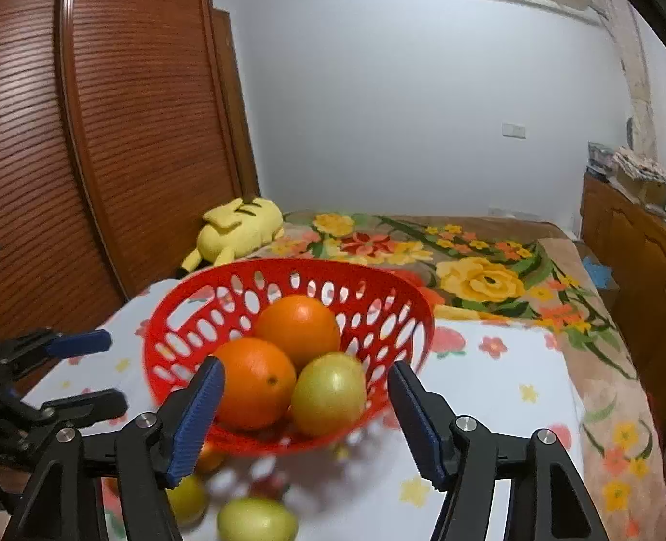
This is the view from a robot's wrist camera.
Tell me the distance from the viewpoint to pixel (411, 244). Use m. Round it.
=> Approx. 1.14 metres.
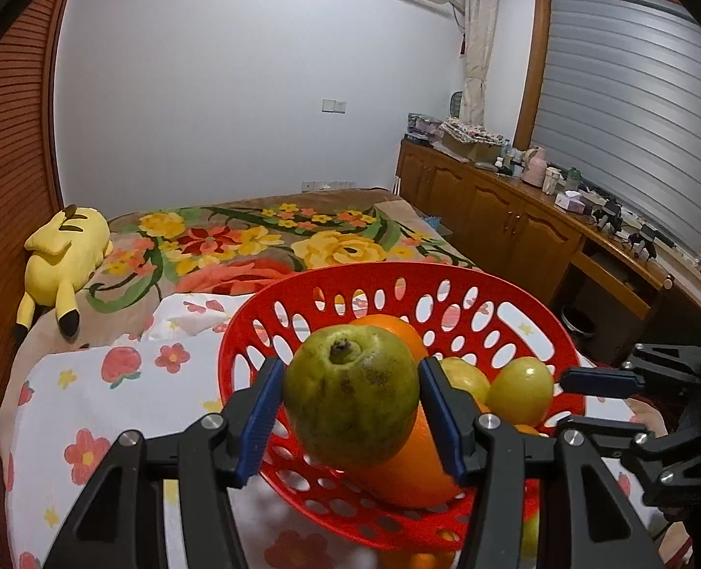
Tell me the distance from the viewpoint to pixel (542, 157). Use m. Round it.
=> Approx. 1.33 metres.
